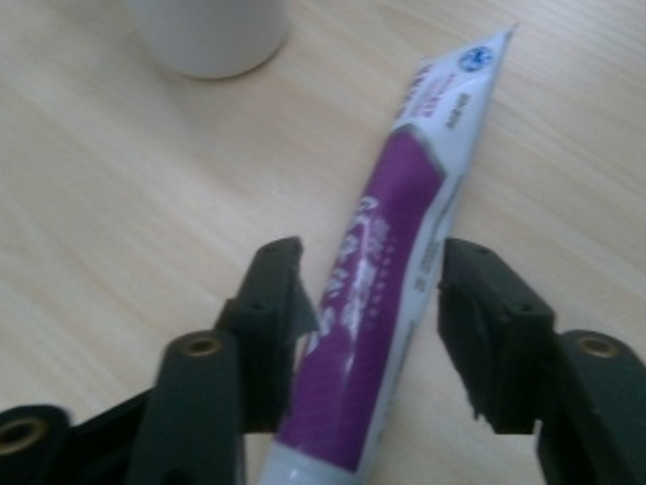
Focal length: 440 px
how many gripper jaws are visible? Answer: Two jaws
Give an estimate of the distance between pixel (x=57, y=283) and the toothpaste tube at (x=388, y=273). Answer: 4.9 inches
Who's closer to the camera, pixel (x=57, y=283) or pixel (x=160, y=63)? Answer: pixel (x=57, y=283)
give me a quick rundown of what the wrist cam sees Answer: A purple and white tube lies diagonally on a light wood-grain surface, between two dark gripper jaws. The bottom of a whitish, rounded object is partly visible at the top left. The image is a bit blurry.
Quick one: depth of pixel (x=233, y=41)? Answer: 7.1 inches
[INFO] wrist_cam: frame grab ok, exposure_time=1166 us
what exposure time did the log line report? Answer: The log reported an exposure time of 1166 us.
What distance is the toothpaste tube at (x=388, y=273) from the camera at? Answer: 5.6 inches
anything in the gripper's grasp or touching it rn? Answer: The jaws are open on either side of a purple and white tube, but I can't tell whether either one is touching it.
